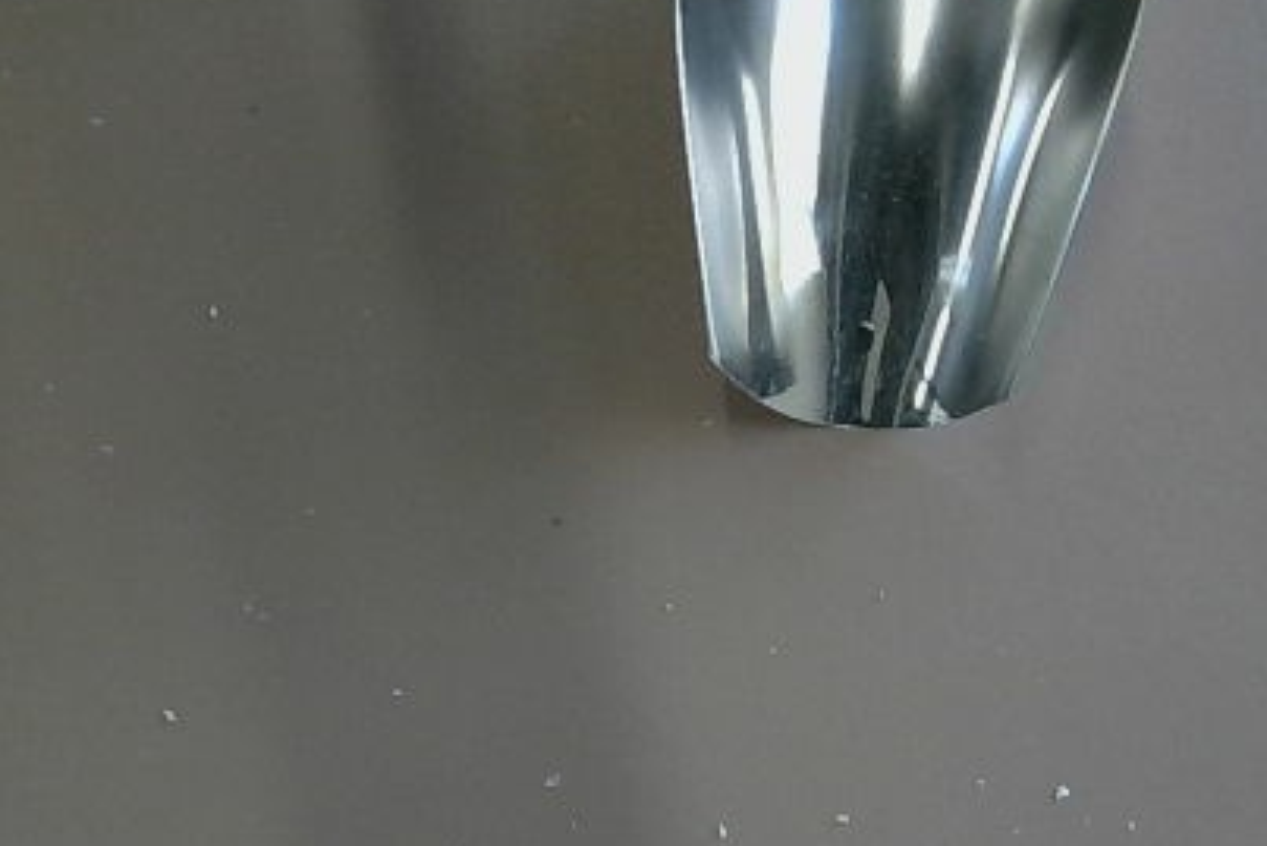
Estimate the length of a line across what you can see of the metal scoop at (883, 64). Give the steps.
True span ≈ 9.3 cm
Edge pixels: (680, 64), (1123, 64)
Span in pixels = 1123 − 680 = 443 px
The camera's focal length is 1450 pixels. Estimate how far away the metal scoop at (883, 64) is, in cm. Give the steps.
Distance from the camera = focal length × true span / span in pixels = 1450 × 9.3 / 443 = 30.4 cm
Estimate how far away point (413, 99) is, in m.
0.34
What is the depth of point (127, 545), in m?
0.35
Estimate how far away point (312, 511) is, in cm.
35.1
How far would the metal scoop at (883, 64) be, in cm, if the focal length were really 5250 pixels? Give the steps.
Distance from the camera = focal length × true span / span in pixels = 5250 × 9.3 / 443 = 110.2 cm
